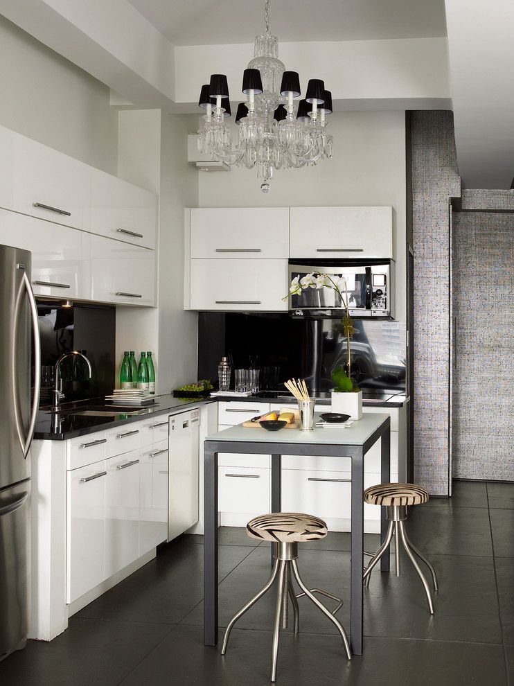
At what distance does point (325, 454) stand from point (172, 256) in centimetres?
270

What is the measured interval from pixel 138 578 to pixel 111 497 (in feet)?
2.15

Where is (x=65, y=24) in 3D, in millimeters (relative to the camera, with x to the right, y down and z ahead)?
(-954, -1585, 3840)

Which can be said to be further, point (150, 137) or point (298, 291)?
point (150, 137)

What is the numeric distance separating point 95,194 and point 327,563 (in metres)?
2.55

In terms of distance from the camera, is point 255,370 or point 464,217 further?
point 464,217

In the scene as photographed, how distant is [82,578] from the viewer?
363cm

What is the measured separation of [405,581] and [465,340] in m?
3.60

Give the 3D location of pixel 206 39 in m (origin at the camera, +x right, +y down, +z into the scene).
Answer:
(-0.33, -1.95, 4.95)

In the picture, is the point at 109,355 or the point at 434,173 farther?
the point at 434,173

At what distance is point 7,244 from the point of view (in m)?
3.48

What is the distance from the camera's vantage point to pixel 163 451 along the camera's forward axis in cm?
466

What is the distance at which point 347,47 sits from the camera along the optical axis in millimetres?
4934

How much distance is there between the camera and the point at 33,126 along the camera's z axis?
436cm

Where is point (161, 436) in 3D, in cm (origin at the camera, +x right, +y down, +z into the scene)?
(-57, 56, 461)

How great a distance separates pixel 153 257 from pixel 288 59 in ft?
5.15

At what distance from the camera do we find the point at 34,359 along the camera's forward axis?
11.1 feet

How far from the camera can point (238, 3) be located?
4363 mm

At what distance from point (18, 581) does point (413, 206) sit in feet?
15.3

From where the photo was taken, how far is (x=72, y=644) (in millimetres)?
3377

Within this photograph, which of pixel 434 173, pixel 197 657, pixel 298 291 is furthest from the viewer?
pixel 434 173

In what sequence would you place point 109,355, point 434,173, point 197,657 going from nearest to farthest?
point 197,657 → point 109,355 → point 434,173

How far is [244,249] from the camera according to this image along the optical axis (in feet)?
18.9
